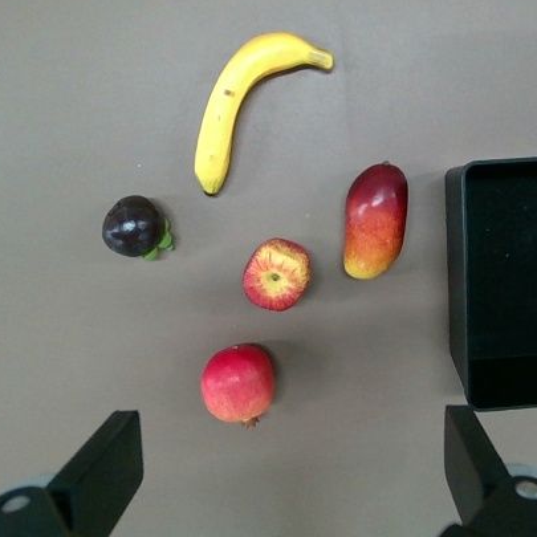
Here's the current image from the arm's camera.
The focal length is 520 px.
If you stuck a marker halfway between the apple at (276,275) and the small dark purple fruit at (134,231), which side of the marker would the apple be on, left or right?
right

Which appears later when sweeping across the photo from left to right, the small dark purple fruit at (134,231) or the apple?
the apple

